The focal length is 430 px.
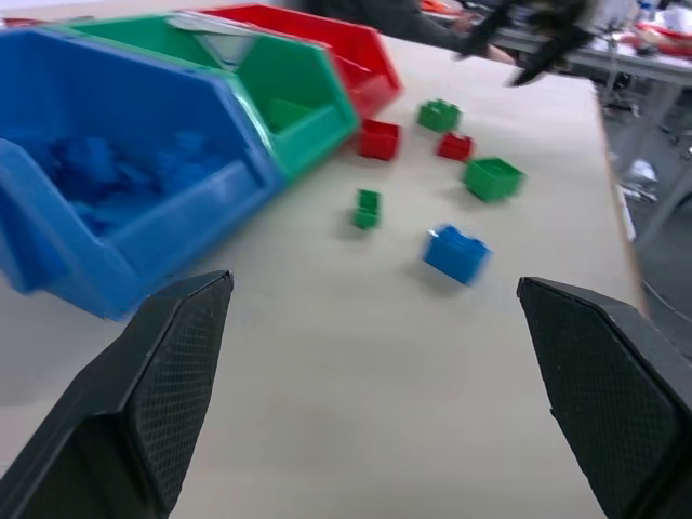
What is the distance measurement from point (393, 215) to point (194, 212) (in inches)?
5.65

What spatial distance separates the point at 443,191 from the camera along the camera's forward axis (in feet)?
1.085

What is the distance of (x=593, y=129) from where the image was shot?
0.513m

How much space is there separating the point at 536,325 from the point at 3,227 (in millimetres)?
178

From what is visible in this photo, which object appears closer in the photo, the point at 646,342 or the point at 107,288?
the point at 646,342

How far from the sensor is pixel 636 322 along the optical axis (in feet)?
0.230

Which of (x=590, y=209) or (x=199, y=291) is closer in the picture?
(x=199, y=291)

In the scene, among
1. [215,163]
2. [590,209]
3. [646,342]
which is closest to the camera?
[646,342]

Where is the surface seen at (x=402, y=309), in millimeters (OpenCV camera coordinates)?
(30, 25, 219)

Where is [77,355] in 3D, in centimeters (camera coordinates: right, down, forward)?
(-10.7, 3.8, 16.9)

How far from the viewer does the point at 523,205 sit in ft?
1.081

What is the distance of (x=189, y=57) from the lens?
0.352 metres

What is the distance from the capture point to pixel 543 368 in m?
0.090

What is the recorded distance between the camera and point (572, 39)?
38.6 centimetres

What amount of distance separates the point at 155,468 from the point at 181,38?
0.368 meters

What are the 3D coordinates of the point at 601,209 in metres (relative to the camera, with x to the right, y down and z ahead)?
(0.210, -0.043, 0.343)

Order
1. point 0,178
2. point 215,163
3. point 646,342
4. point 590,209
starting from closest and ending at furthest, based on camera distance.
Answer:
point 646,342, point 0,178, point 215,163, point 590,209

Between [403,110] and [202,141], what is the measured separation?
0.301 metres

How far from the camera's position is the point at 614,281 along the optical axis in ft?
0.858

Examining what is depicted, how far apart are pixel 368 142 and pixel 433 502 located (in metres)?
0.282

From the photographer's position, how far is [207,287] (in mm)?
84
